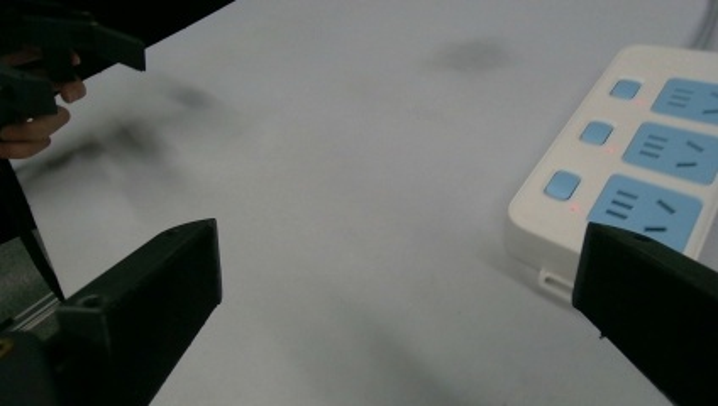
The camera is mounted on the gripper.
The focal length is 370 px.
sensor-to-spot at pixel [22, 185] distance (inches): 14.0
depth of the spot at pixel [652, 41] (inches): 10.2
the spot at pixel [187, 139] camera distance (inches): 13.0
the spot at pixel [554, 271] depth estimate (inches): 6.4
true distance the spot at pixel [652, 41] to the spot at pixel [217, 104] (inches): 14.2
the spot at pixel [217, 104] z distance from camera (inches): 14.1
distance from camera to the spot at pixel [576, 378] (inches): 5.7
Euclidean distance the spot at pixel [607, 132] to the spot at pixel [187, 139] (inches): 12.5
